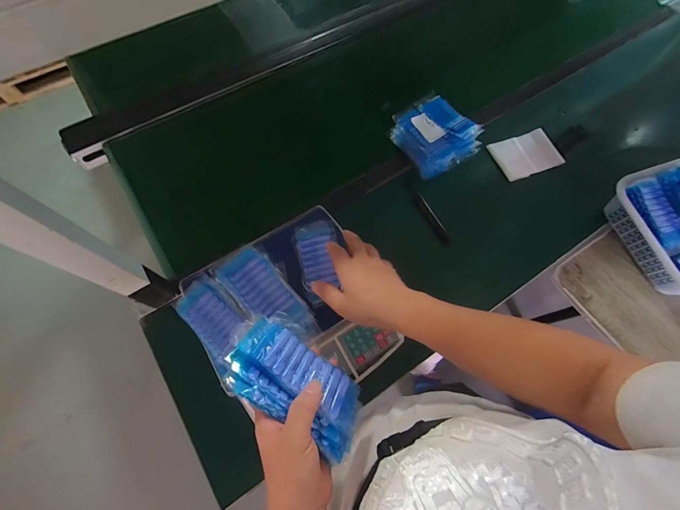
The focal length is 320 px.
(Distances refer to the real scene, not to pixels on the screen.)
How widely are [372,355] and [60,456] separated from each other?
4.775 feet

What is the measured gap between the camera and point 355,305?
0.36 meters

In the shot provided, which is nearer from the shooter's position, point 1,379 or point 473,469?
point 473,469

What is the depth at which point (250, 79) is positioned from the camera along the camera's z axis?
3.001ft

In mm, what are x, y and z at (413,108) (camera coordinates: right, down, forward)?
(171, -341, 749)

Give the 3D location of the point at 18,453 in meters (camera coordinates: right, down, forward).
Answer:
(-1.181, 0.727, 1.175)

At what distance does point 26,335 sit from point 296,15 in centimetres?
167.4

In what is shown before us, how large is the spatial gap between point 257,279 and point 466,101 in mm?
1109

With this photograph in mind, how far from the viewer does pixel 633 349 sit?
1.992 ft

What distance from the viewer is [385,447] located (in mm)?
333

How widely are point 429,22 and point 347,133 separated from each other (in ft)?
1.92

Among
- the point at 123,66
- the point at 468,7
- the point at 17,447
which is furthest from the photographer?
the point at 17,447

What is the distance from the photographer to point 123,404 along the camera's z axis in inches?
54.95

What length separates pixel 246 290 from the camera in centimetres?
46.3

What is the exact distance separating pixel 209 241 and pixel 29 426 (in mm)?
1119

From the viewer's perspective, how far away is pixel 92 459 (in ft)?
4.19

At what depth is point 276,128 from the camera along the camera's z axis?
931 mm

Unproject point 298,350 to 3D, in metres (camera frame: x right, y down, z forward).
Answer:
(-0.044, 0.102, 0.340)

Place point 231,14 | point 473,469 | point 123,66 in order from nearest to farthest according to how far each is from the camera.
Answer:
point 473,469 < point 123,66 < point 231,14

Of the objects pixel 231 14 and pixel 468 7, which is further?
pixel 468 7

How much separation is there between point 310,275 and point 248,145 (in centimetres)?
59.5

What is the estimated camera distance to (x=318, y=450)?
0.29 metres

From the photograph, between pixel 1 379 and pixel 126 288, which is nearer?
pixel 126 288
